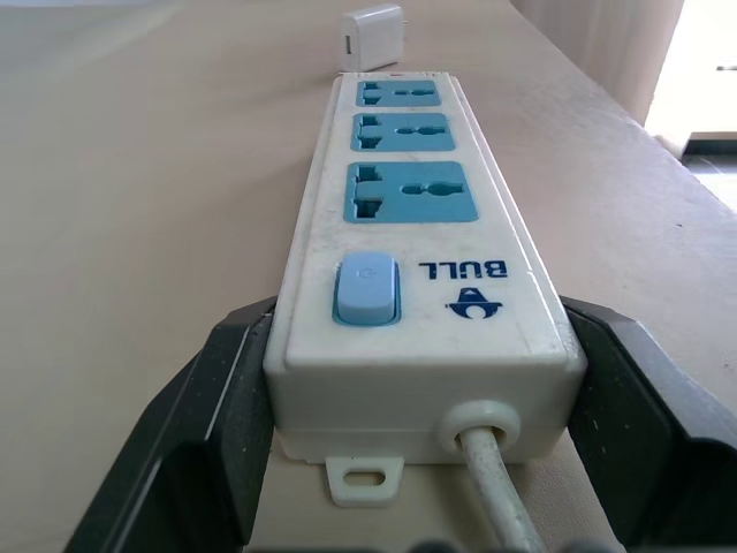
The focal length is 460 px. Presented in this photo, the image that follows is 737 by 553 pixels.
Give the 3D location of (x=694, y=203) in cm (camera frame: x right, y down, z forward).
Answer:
(12.4, -2.9, 17.1)

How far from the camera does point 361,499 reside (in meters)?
0.09

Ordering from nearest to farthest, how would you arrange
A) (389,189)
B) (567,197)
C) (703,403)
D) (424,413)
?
(703,403) < (424,413) < (389,189) < (567,197)

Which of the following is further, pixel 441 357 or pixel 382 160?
pixel 382 160

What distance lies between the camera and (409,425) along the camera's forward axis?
0.284 feet

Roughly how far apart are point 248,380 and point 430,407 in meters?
0.03

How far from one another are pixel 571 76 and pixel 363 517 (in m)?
0.29

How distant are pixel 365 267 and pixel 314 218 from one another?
0.03 metres

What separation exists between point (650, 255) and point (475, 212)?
78mm

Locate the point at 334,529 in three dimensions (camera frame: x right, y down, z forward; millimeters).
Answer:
(-7, 49, 88)

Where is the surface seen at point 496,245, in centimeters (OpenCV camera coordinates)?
(2.8, -0.7, 10.0)

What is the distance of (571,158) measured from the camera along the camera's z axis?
0.20m

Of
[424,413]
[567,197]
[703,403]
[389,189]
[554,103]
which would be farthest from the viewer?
[554,103]

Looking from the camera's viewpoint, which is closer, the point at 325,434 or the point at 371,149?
the point at 325,434

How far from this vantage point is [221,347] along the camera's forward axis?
75 millimetres

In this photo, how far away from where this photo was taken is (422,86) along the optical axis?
7.25 inches

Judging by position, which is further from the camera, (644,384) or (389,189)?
(389,189)

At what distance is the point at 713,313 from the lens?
0.419 feet

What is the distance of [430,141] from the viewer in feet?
0.47

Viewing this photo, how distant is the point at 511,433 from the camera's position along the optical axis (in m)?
0.08

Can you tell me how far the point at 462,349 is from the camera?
78mm

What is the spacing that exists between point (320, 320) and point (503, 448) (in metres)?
0.04

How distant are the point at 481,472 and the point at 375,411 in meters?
0.02
